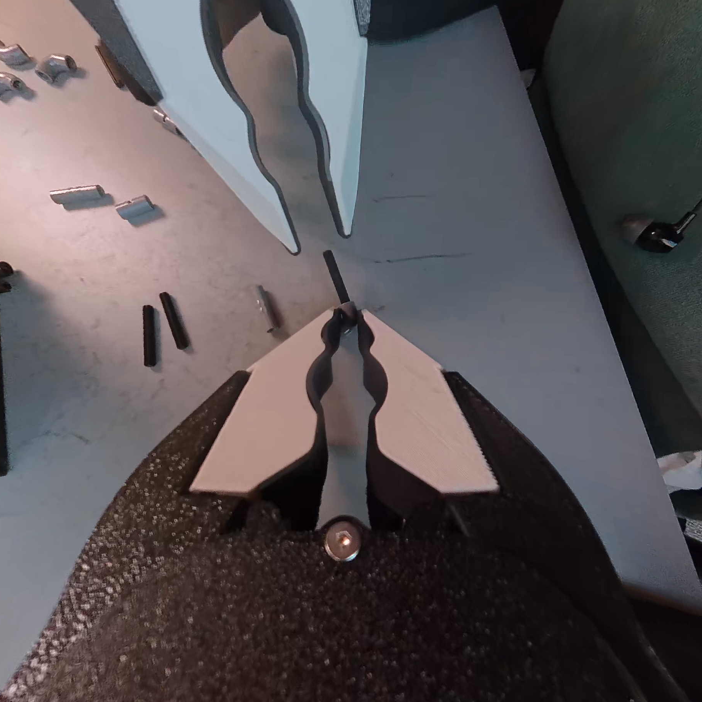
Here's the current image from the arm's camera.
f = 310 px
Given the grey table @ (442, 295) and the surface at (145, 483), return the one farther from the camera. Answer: the grey table @ (442, 295)
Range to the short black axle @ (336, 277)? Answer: 15.9 cm
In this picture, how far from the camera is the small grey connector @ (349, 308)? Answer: 14.9 cm
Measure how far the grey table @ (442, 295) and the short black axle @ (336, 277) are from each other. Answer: 5.6 cm
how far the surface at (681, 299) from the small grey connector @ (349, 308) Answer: 13.7 cm
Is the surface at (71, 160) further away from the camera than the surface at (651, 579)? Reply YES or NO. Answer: YES
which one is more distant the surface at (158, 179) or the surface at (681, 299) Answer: the surface at (158, 179)
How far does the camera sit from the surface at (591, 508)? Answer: 14.4 cm
